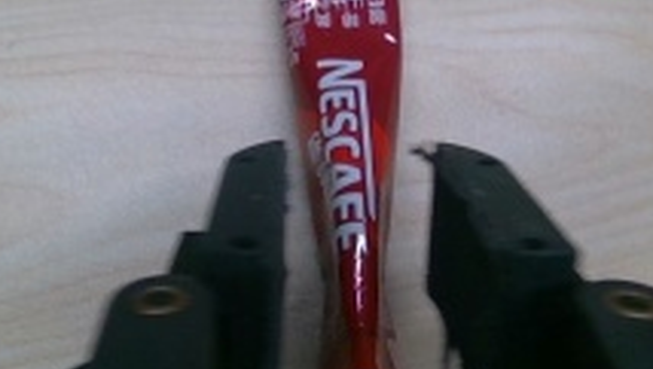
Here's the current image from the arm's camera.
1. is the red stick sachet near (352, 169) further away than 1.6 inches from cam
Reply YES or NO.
YES
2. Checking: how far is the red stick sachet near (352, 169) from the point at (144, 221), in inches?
Close to 1.8 inches.
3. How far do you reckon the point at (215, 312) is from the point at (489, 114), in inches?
~3.2 inches
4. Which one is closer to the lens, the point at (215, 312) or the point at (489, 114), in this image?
It looks like the point at (215, 312) is nearer.
